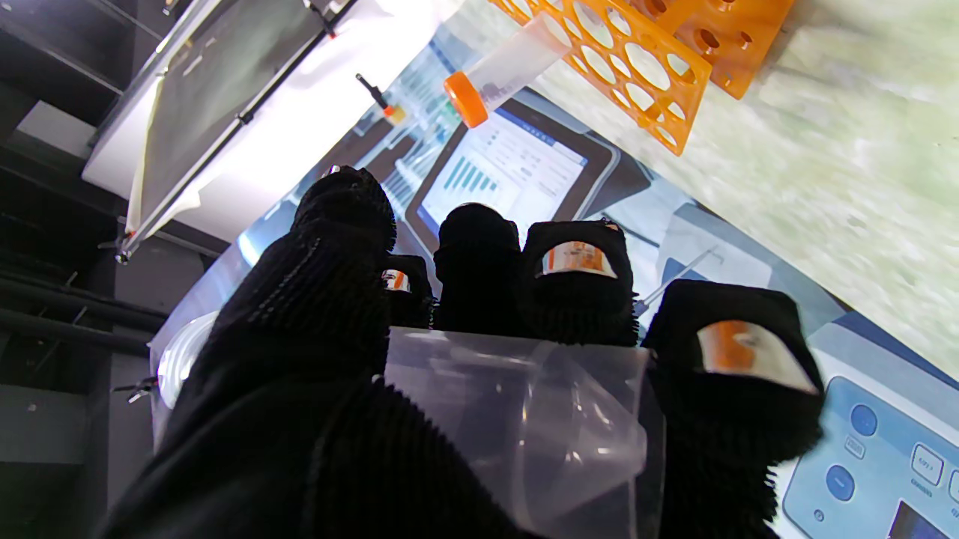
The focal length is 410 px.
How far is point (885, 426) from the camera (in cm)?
42.3
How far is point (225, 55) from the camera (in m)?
1.784
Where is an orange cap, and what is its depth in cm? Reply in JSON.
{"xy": [464, 96], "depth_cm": 24.6}
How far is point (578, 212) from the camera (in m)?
0.709
